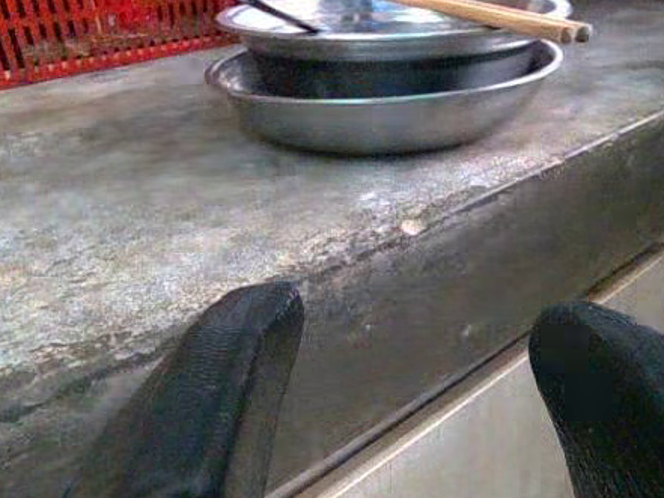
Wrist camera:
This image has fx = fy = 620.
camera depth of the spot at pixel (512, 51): 253 mm
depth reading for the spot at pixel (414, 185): 234 mm
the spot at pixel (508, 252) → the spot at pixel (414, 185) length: 47 mm
